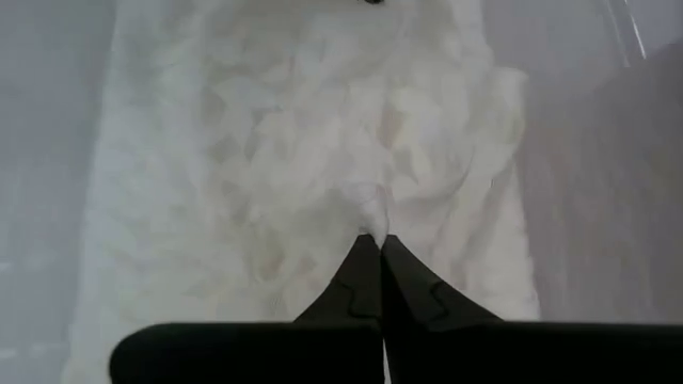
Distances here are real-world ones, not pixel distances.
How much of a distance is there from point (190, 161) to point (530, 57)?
21.1cm

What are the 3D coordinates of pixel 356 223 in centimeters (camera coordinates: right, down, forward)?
(0.7, 1.5, 17.2)

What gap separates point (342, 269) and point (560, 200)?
17.5 centimetres

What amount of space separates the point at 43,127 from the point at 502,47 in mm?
263

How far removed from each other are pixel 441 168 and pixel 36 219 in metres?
0.203

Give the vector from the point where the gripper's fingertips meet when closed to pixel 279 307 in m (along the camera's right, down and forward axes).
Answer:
(-0.041, 0.037, 0.058)

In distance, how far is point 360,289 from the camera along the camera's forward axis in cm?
6.9

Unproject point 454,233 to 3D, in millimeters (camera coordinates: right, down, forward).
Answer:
(59, 21, 181)

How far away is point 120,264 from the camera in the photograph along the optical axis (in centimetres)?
16.8

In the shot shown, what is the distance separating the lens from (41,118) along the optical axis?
17.7 cm

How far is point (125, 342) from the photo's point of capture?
3.5cm

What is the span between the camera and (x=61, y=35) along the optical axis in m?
0.186

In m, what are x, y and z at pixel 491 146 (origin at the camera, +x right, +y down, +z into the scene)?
(0.081, -0.025, 0.186)

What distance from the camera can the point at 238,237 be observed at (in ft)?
0.568

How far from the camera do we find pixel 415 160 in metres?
0.177

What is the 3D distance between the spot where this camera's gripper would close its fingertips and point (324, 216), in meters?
0.066

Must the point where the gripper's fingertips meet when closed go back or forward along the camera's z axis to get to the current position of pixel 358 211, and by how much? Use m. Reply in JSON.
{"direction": "forward", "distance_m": 0.062}

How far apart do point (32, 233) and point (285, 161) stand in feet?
0.419

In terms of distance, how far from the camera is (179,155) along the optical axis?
0.580 ft

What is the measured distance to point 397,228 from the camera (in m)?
0.174

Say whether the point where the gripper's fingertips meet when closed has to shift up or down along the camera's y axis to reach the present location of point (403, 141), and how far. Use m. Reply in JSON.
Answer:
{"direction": "up", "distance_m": 0.046}

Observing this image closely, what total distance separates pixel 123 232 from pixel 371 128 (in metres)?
0.136
